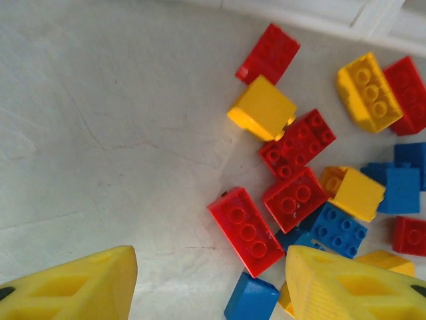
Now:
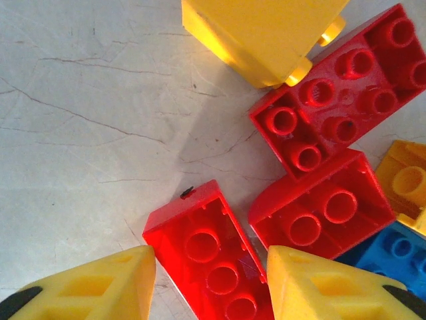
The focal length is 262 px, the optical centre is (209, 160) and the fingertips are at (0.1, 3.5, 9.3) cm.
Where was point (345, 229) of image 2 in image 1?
[306, 204]
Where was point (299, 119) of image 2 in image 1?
[280, 154]
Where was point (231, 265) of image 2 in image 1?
[252, 224]
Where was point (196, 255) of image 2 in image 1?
[236, 219]
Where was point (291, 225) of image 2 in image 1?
[282, 203]
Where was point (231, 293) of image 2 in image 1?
[253, 239]
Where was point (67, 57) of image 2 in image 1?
[172, 127]
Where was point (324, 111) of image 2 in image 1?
[290, 151]
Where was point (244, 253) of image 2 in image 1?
[258, 219]
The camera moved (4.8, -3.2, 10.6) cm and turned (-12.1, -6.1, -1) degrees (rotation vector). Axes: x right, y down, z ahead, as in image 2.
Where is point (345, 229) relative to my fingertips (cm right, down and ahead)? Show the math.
In image 1: (306, 204)
Lens distortion: small
Without the rotation = (306, 204) rotated by (12.1, 6.1, 1) degrees = (337, 151)
Disparity in y = 151 − 229 = -78 px
Pixels from centre = 151 − 160 = -9 px
Depth = (focal length × move down − pixels from centre × move ahead) / disparity = (262 × (-3.2) − (-9) × 10.6) / (-78) = (-838.4 − (-95.4)) / (-78) = -743 / (-78) = 9.5 cm
Right of the camera = (x − centre x) × depth / focal length = (345 − 209) × 9.5 / 262 = 4.9 cm
Down from the camera = (y − centre y) × depth / focal length = (229 − 160) × 9.5 / 262 = 2.5 cm
Offset = (right, down, depth) − fingertips = (4.9, 2.5, 9.5) − (0.1, 3.5, 9.3) = (4.8, -1.0, 0.2) cm
Between the fingers? maybe
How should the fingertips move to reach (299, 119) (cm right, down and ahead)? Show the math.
In image 1: (280, 154)
Lens distortion: small
Without the rotation = (280, 154) rotated by (12.1, 6.1, 1) degrees = (314, 98)
Disparity in y = 98 − 119 = -21 px
Pixels from centre = 98 − 160 = -62 px
Depth = (focal length × move down − pixels from centre × move ahead) / disparity = (262 × (-3.2) − (-62) × 10.6) / (-21) = (-838.4 − (-657.2)) / (-21) = -181.2 / (-21) = 8.6 cm
Right of the camera = (x − centre x) × depth / focal length = (299 − 209) × 8.6 / 262 = 3.0 cm
Down from the camera = (y − centre y) × depth / focal length = (119 − 160) × 8.6 / 262 = -1.3 cm
Offset = (right, down, depth) − fingertips = (3.0, -1.3, 8.6) − (0.1, 3.5, 9.3) = (2.9, -4.8, -0.7) cm
Between the fingers? no
